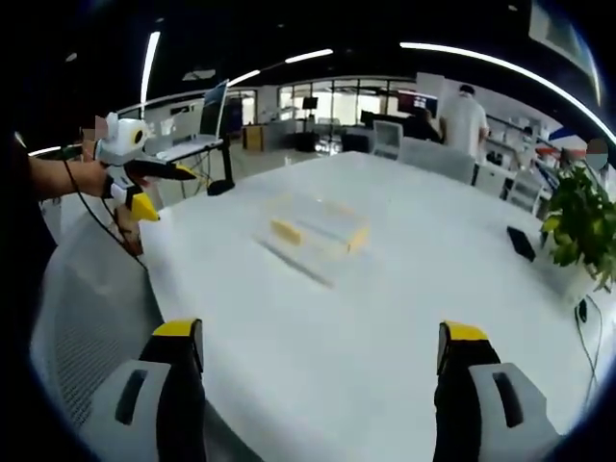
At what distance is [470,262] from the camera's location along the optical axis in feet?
1.076

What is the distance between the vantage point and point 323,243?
14.83 inches

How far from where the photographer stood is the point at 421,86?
412.8 cm

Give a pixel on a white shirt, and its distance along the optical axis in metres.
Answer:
[467,117], 1.607 metres

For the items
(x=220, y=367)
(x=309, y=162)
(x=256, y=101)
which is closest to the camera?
(x=220, y=367)

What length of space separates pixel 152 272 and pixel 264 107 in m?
6.259

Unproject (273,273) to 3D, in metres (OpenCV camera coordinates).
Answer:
(-0.067, 0.062, 0.311)

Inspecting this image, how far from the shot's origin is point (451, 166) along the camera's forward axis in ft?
2.937

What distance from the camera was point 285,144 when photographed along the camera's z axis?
198.38 inches

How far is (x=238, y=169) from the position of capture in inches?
137.27

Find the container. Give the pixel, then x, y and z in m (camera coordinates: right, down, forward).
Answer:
[313, 231], at (-0.006, -0.005, 0.412)

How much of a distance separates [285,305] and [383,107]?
6165 mm

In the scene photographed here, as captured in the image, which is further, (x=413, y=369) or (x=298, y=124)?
(x=298, y=124)

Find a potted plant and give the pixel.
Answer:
(582,221)

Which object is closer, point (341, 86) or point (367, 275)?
point (367, 275)

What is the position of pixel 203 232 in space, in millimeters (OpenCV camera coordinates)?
(-251, -4, 404)

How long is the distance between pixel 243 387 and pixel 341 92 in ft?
21.165

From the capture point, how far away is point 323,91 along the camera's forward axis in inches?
191.65

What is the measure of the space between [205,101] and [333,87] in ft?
18.131

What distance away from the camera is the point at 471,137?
168.0cm
